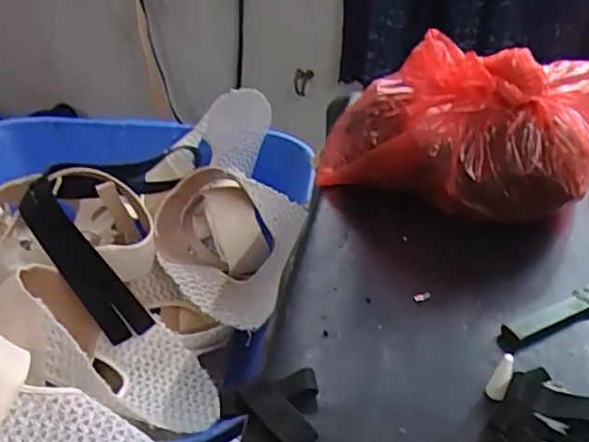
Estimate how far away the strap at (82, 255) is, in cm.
60.1
